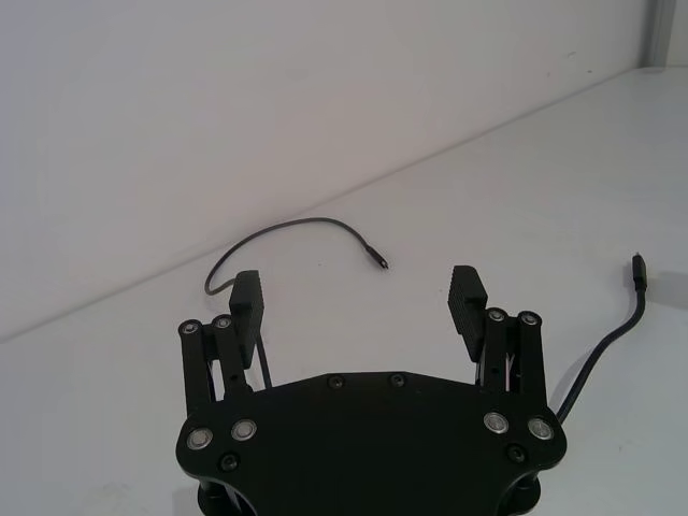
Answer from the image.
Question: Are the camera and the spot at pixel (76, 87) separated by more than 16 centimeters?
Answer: Yes.

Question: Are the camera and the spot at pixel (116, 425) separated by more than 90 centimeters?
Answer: No.

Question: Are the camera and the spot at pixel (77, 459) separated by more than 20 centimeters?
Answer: Yes.

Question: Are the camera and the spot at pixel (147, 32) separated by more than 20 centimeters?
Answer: Yes.

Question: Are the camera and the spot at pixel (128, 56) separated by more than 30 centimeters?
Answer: Yes.

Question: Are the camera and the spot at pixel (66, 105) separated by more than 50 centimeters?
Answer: No.

